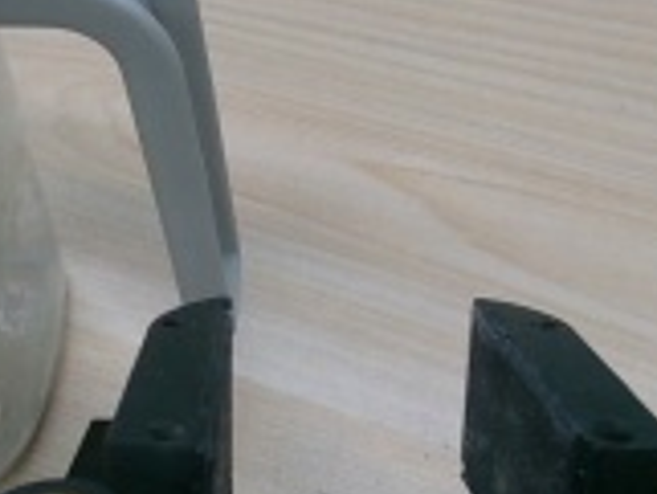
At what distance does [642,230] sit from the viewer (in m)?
0.21

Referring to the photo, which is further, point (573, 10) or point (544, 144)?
point (573, 10)

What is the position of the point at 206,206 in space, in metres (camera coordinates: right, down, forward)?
(-0.020, -0.007, 0.145)

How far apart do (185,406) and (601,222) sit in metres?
0.15

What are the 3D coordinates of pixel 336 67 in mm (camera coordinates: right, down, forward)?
(2, -49, 248)

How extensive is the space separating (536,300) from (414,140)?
56mm

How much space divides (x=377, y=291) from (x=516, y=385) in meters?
0.11

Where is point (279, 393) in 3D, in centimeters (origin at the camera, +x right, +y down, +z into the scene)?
(-1.0, 2.9, 17.5)

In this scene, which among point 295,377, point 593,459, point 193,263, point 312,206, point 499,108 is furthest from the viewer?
point 499,108

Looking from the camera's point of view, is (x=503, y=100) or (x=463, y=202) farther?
(x=503, y=100)

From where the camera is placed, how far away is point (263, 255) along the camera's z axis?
7.85 inches

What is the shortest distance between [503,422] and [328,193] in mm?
128

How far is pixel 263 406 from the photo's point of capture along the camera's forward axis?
0.566 feet

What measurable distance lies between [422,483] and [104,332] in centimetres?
7.2

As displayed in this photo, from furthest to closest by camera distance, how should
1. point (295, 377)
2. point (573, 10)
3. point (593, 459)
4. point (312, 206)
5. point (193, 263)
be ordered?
point (573, 10) → point (312, 206) → point (295, 377) → point (193, 263) → point (593, 459)

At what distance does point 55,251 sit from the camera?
17.8 centimetres

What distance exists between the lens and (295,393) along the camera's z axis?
0.17 meters

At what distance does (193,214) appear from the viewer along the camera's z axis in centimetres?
14.5

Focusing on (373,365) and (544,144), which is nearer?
(373,365)

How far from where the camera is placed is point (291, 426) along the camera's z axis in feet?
0.56

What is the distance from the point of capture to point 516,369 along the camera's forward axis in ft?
0.29

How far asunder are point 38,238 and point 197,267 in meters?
0.03

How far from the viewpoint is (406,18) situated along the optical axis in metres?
0.27
